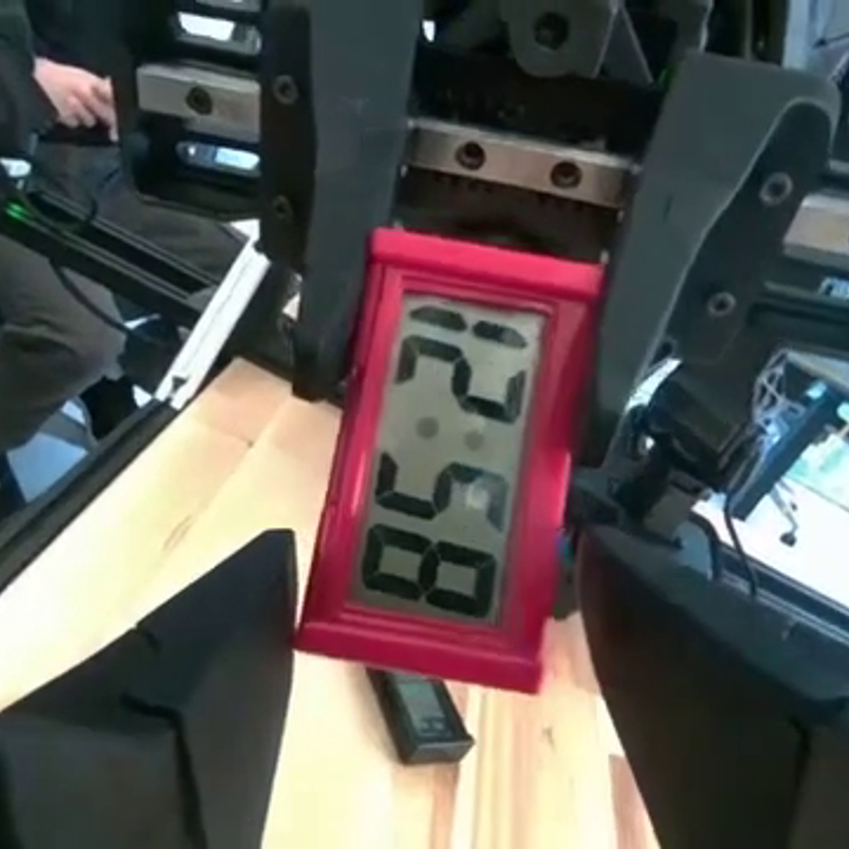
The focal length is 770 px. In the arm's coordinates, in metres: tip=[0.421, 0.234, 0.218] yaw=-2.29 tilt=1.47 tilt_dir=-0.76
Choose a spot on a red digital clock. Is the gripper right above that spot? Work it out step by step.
Red digital clock: pixel (442, 461)
Spot straight below the gripper: (455, 552)
Error right in the picture: about -0.007 m
Error up in the picture: about 0.002 m
Picture right, in the arm's axes = (cos(yaw), sin(yaw)) = (cos(-2.29), sin(-2.29)) = (-0.659, -0.752)
Picture up, in the arm's axes = (-sin(yaw), cos(yaw)) = (0.752, -0.659)
Move = error right * picture right + error up * picture up = -0.007 * (-0.659, -0.752) + 0.002 * (0.752, -0.659) = (0.006, 0.004) m
Target = tip + move = (0.421, 0.234) + (0.006, 0.004) = (0.427, 0.238) m
Length of the move = sqrt(0.006^2 + 0.004^2) = 0.007 m
Lined up (within 0.02 m)? 0.007 < 0.02, so yes
